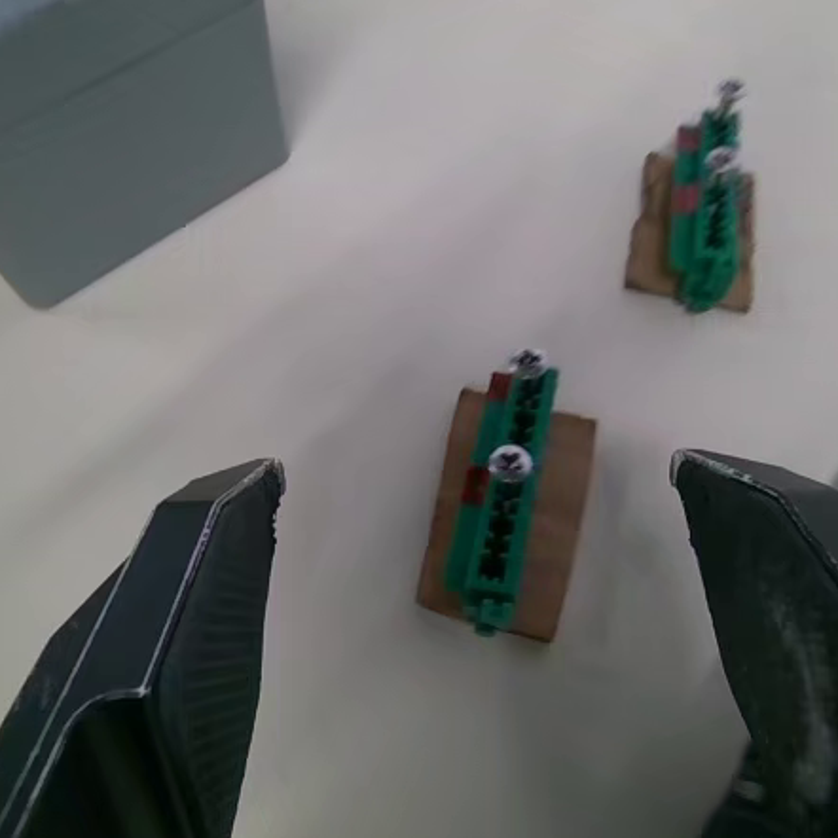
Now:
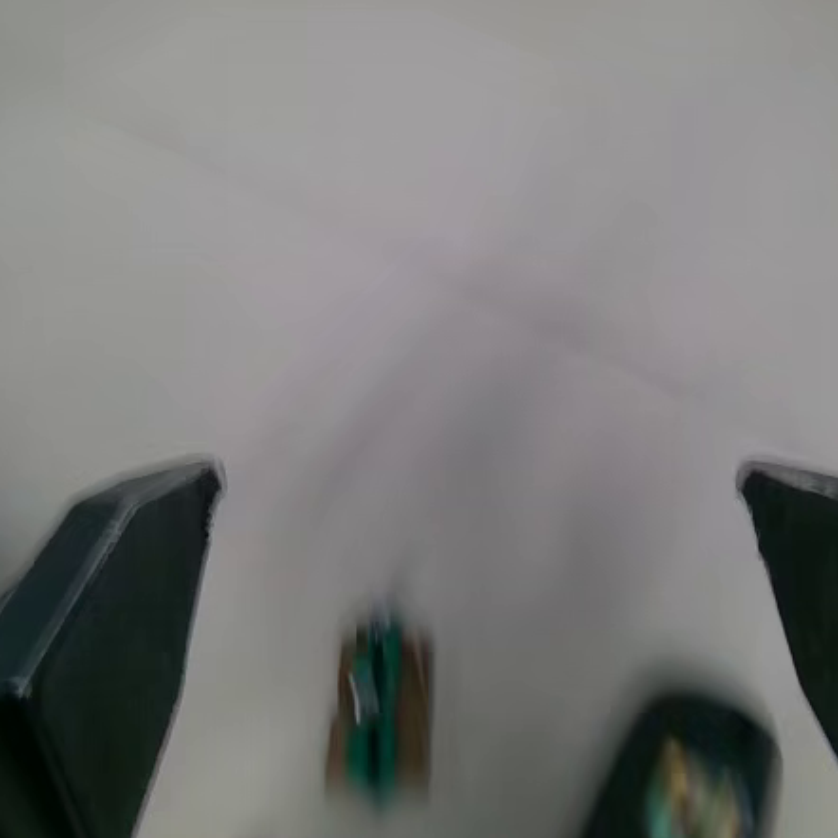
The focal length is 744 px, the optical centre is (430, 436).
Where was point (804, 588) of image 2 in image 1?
on the gripper
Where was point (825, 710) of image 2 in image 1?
on the gripper
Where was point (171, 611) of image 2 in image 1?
on the gripper
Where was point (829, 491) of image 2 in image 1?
on the gripper
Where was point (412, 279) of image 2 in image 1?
out of view
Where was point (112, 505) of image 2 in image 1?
on the gripper
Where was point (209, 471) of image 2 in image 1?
on the gripper
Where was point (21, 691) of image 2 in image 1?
on the gripper
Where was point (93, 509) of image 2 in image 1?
on the gripper
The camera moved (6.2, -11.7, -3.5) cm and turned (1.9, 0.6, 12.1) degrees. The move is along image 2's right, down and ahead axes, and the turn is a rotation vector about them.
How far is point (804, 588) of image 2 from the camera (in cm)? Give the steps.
In image 1: it moves with the camera, so can't triangulate
Depth by eye ≈ 8.5 cm
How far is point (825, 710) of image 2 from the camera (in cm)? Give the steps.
In image 1: it moves with the camera, so can't triangulate
Depth by eye ≈ 8.1 cm
